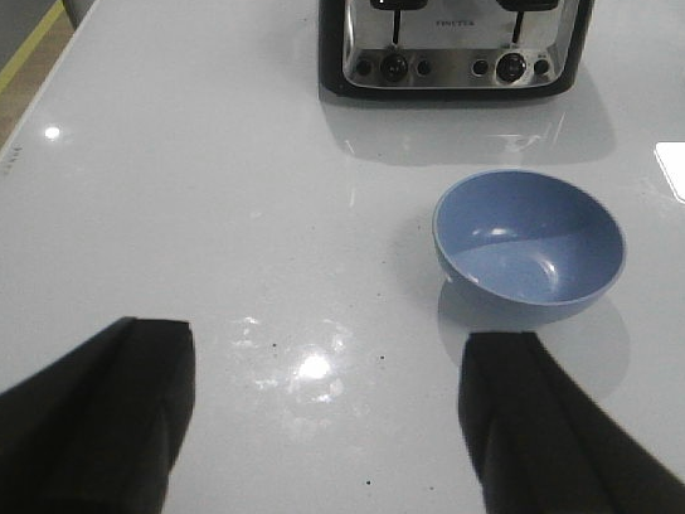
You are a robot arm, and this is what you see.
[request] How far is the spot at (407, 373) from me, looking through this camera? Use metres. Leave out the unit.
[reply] 0.433
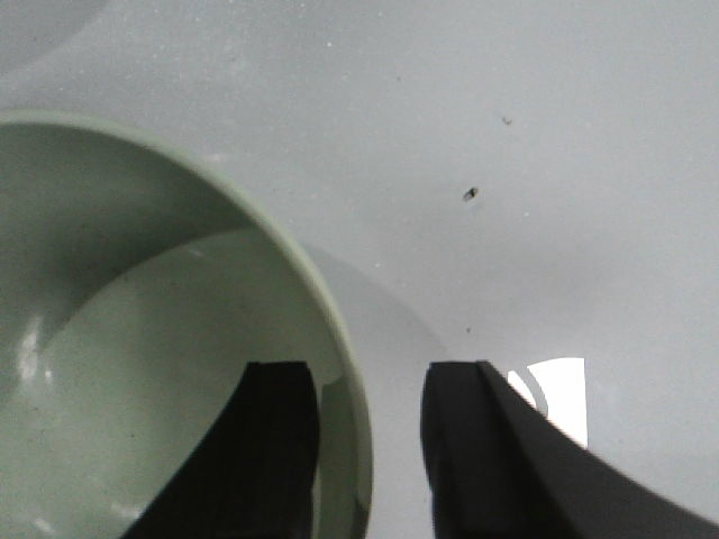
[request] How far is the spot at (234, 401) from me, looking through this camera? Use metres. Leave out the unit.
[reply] 0.098
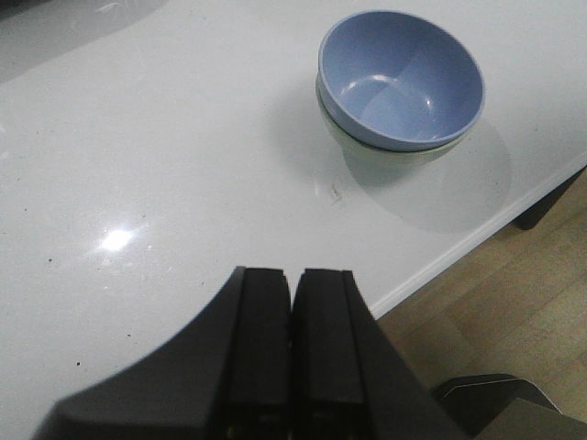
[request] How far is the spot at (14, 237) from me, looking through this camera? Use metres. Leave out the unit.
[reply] 0.367
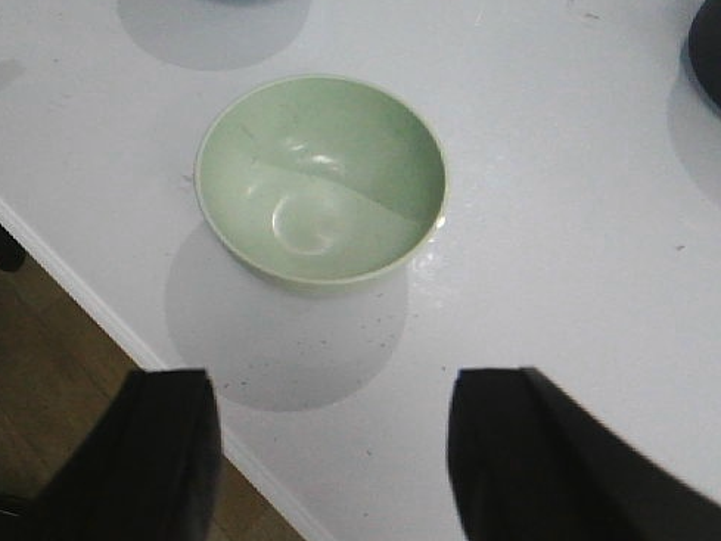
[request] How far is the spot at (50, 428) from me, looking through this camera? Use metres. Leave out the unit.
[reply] 1.073
